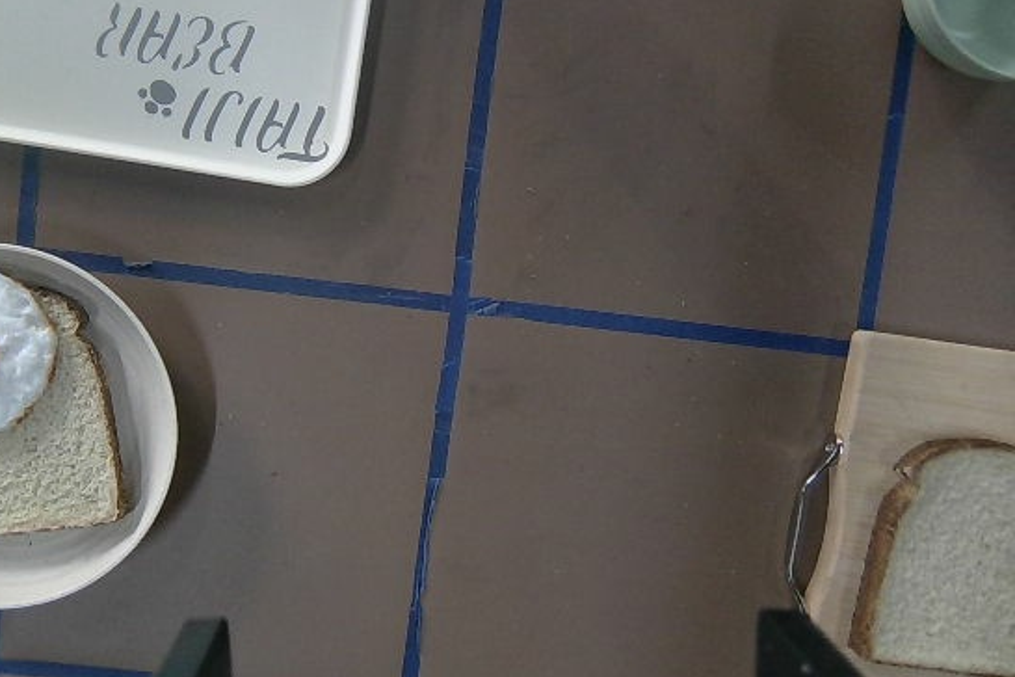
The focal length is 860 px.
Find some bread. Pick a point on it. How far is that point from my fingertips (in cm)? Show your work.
Where the fingertips would meet: pixel (487, 633), depth ≈ 16.0 cm
Bread: pixel (934, 609), depth ≈ 48.8 cm
Ahead = object depth - fingertip depth = 48.8 - 16.0 = 32.8 cm
Right of the fingertips ≈ 27.7 cm
Down from the fingertips ≈ 10.5 cm
Straight-line distance = sqrt(ahead^2 + right^2 + down^2) = sqrt(32.8^2 + 27.7^2 + 10.5^2) = 44.2 cm
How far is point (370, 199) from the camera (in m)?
0.48
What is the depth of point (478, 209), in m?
0.48
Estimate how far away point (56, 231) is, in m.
0.48
